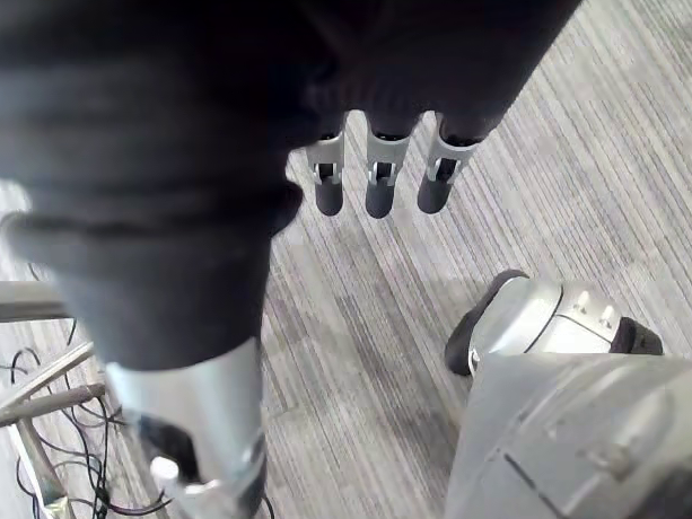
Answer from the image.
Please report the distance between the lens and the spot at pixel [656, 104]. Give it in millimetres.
505 mm
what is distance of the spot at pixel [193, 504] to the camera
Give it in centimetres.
7.3 cm
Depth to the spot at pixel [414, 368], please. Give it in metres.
0.581 m
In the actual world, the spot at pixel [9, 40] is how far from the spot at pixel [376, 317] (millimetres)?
583 mm
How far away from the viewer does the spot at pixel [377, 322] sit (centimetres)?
59.7 cm
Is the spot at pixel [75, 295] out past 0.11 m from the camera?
No
